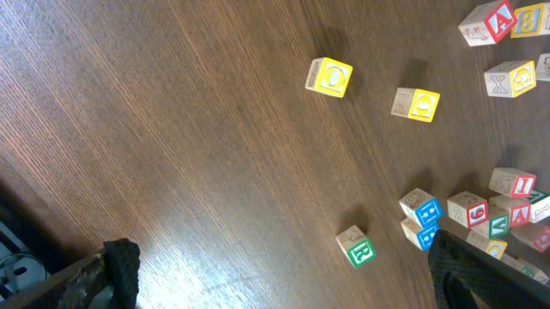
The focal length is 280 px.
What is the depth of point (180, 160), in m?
0.281
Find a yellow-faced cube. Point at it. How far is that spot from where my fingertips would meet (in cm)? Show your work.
Where the fingertips would meet: at (272, 253), depth ≈ 9.5 cm
Yellow-faced cube: at (327, 81), depth ≈ 25.8 cm
Ahead = object depth - fingertip depth = 25.8 - 9.5 = 16.3 cm
Right of the fingertips ≈ 4.9 cm
Down from the fingertips ≈ -10.2 cm
Straight-line distance = √(ahead² + right² + down²) = √(16.3² + 4.9² + (-10.2)²) = 19.8 cm
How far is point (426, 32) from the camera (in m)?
0.298
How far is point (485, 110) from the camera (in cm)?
34.1
